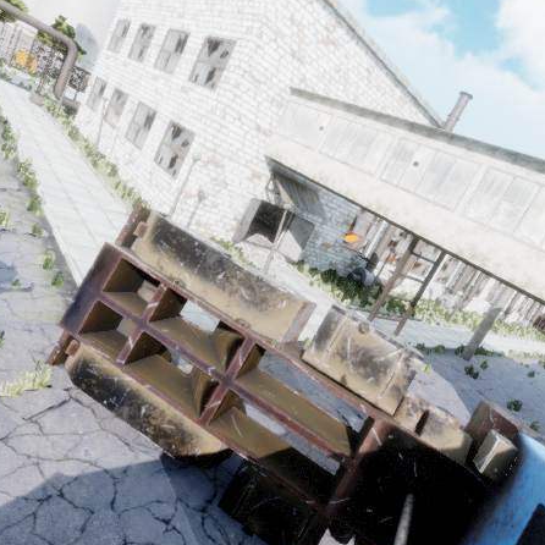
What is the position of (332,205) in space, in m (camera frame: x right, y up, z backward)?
(3.42, 3.70, -21.24)

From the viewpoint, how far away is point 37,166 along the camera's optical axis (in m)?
16.2

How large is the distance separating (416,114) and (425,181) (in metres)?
5.06

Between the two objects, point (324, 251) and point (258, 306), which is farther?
point (324, 251)

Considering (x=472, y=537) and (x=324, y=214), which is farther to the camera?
(x=324, y=214)

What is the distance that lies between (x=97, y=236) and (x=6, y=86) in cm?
2791

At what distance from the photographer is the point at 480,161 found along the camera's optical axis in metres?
10.2

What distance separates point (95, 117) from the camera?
26.3 meters

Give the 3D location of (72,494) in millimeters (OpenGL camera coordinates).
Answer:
(-2258, -2543, -4886)

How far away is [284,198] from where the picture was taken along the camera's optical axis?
56.5ft

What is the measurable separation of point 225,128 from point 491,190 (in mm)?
10457

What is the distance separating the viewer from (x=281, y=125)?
17.1 meters

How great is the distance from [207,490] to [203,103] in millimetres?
14951

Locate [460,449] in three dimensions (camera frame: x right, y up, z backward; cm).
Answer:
(235, -220, -469)

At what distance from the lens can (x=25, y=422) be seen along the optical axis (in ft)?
18.1

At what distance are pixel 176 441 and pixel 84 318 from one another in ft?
7.18

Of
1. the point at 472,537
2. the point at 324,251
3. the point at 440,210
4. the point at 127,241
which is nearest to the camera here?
the point at 472,537

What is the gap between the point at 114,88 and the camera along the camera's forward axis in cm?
2485

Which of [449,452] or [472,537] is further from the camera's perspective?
[449,452]

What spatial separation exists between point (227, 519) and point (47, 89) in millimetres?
47767

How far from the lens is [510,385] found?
1899cm

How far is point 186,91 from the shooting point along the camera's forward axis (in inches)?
703

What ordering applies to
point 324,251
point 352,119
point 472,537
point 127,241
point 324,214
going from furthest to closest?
point 324,251, point 324,214, point 352,119, point 127,241, point 472,537
